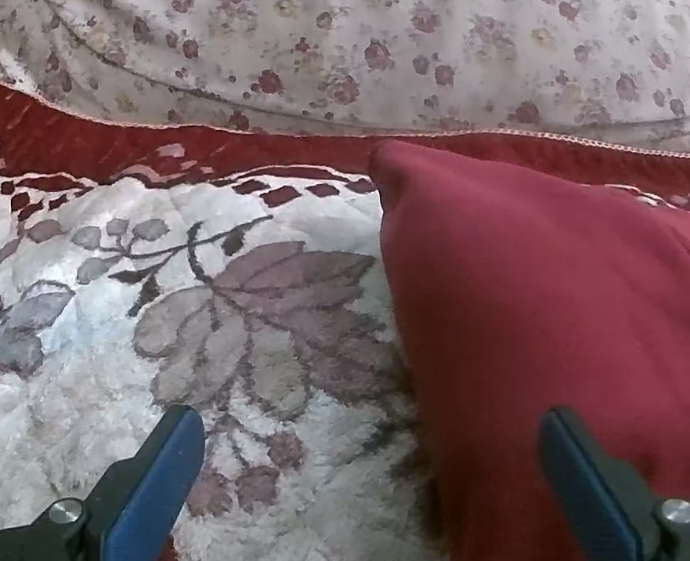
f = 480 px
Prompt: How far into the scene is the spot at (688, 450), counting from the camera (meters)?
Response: 0.130

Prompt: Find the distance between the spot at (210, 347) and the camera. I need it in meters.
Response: 0.242

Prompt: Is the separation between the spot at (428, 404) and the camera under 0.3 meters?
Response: yes

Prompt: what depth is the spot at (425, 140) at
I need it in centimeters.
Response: 44.3

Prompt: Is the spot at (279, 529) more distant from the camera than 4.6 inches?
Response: yes

